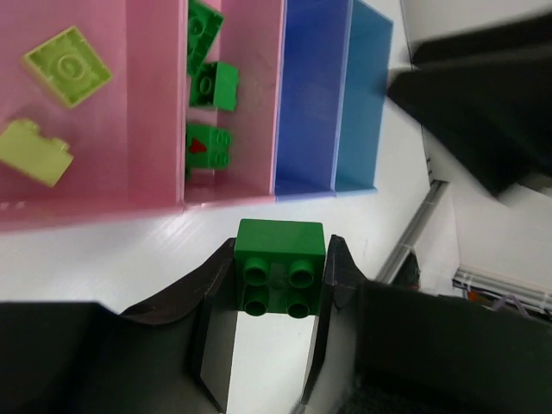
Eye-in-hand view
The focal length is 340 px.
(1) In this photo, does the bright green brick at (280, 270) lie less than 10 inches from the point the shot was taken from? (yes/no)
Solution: yes
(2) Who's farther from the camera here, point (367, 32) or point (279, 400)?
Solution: point (279, 400)
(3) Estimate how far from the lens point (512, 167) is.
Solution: approximately 6.0 inches
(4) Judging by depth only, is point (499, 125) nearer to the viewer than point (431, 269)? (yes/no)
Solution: yes
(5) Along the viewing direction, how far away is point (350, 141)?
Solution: approximately 14.2 inches
